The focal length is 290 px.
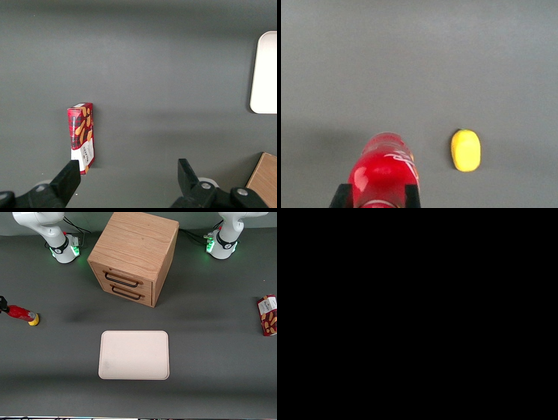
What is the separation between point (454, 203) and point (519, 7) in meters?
0.392

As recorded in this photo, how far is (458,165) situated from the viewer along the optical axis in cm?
53.5

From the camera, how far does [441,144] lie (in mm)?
566

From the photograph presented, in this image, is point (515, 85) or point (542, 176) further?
point (542, 176)

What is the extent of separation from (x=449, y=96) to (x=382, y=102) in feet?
0.417

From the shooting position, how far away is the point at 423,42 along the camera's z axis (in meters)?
0.529

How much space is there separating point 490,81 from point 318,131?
0.342 meters

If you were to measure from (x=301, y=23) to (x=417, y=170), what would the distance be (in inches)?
14.00

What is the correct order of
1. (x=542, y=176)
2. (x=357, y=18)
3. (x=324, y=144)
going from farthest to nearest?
(x=542, y=176) > (x=324, y=144) > (x=357, y=18)

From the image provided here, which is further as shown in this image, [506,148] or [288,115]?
[506,148]

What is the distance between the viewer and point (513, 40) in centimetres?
53.9

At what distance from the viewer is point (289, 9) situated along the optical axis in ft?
1.652

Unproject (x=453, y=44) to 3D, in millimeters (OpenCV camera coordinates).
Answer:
(60, -109, 534)

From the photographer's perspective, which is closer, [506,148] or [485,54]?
[485,54]

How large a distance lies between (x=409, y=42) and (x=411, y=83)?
7.6cm

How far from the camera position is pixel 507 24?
53.3 centimetres

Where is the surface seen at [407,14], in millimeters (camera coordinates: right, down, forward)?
(-23, -163, 518)

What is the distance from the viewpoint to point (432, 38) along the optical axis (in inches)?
20.84

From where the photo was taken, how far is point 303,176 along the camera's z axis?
1.842 feet

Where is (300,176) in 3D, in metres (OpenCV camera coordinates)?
(-0.239, 0.146, 0.561)

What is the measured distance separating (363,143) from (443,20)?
27.5 cm

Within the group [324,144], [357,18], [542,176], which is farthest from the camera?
[542,176]

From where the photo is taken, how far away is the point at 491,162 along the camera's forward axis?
578 mm
